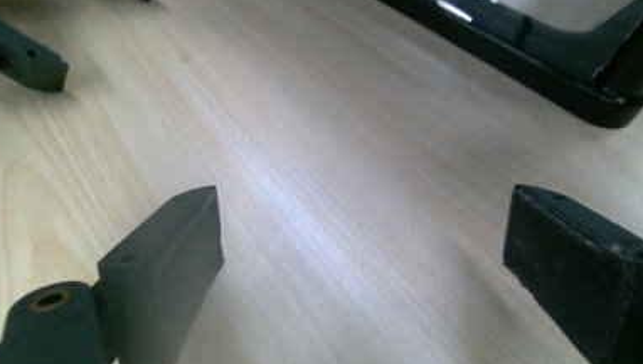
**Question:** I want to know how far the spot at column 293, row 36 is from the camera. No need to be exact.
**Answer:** 18 centimetres

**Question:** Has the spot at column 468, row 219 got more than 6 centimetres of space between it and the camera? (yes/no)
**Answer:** yes

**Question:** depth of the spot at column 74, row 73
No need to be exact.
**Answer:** 17 centimetres

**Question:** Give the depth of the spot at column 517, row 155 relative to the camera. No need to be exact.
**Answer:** 14 centimetres

